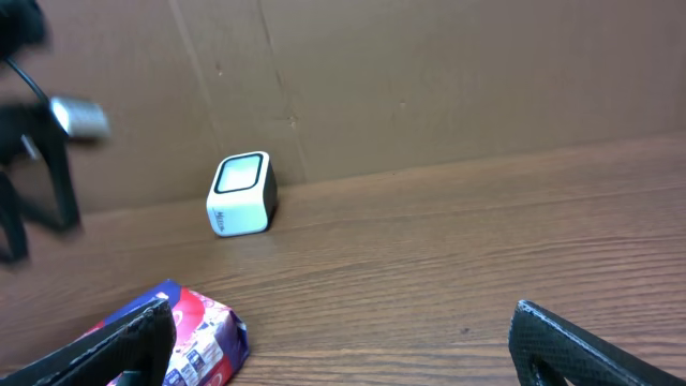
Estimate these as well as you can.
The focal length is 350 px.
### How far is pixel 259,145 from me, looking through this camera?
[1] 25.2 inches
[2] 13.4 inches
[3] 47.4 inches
1

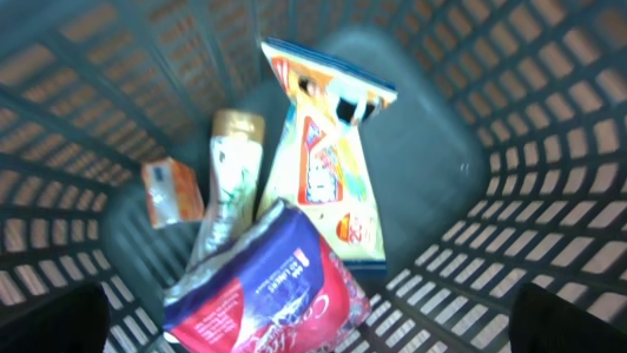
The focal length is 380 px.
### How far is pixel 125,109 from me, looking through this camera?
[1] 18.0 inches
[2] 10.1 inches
2

